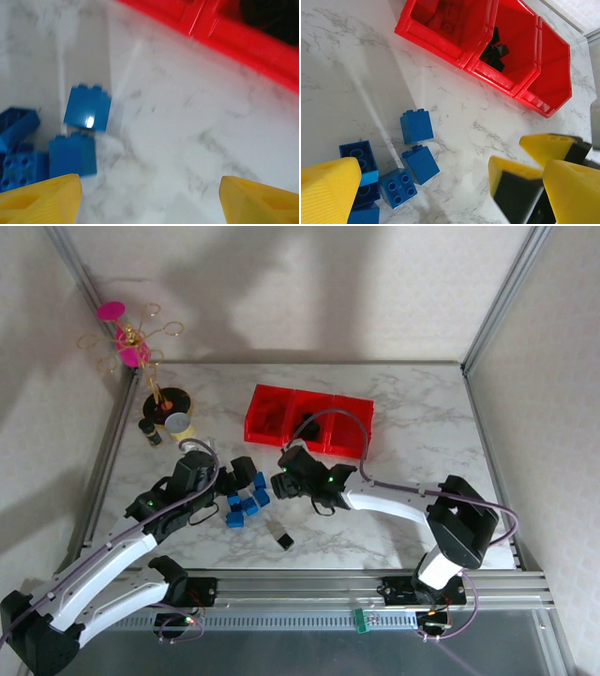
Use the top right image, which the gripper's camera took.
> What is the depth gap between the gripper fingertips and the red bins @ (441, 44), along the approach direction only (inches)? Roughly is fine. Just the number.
9
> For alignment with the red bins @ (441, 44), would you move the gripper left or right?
left
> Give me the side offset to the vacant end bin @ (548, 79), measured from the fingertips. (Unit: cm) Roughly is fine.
right 23
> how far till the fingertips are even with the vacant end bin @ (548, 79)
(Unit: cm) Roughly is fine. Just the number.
35
